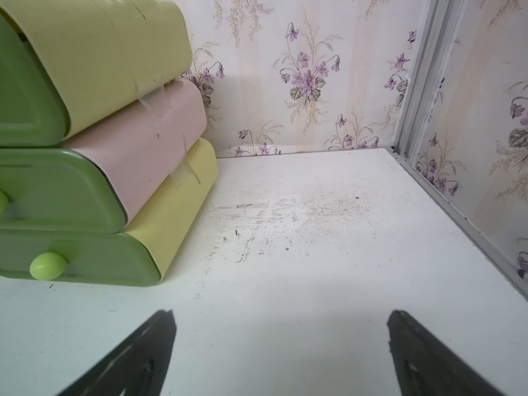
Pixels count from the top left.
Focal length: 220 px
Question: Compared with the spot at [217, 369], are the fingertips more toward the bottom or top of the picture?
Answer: Top

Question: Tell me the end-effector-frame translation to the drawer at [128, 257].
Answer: Left 0.139 m, down 0.055 m and forward 0.099 m

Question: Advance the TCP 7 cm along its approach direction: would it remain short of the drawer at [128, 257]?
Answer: Yes

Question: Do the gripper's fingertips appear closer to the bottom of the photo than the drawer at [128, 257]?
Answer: Yes

